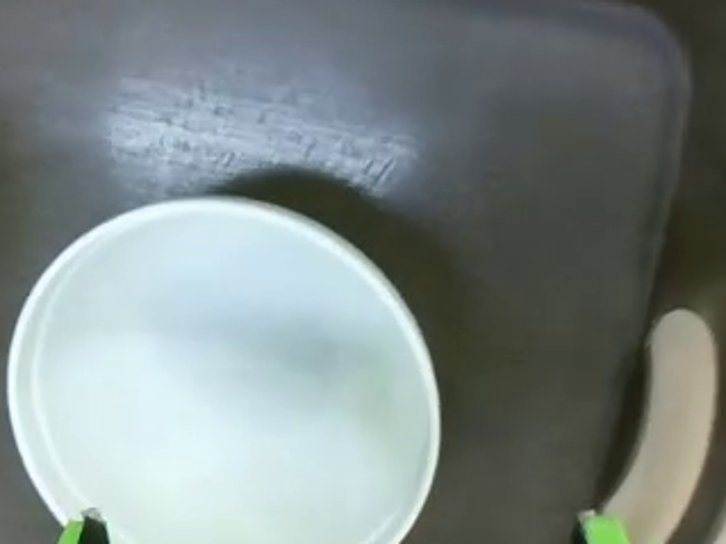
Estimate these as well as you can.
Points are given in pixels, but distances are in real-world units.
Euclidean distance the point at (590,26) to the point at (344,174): 8.3 cm
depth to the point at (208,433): 24.4 cm
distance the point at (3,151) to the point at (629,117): 19.2 cm
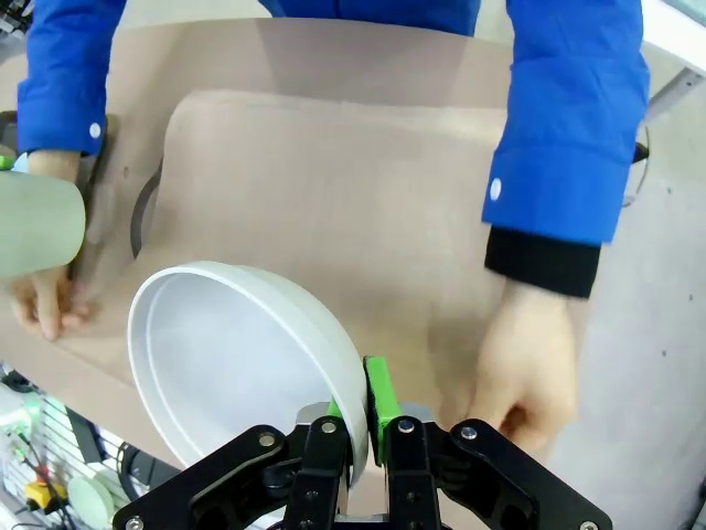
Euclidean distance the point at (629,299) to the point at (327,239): 126.3 cm
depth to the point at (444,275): 39.2 cm
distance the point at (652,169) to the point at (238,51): 145.6 cm
